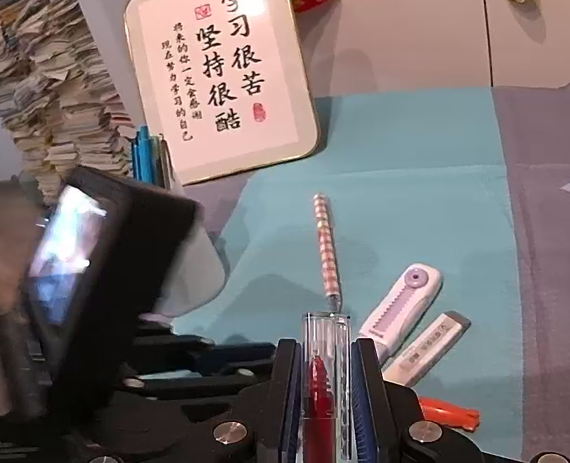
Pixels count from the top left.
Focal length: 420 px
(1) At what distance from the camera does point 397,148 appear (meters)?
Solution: 0.404 meters
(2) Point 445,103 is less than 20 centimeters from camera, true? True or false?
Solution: false
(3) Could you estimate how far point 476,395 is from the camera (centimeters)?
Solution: 19.9 centimeters
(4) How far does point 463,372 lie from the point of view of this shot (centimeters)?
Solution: 21.3 centimeters
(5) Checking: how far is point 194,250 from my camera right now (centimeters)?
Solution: 30.0 centimeters
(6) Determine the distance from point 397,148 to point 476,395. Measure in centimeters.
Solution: 26.8 centimeters
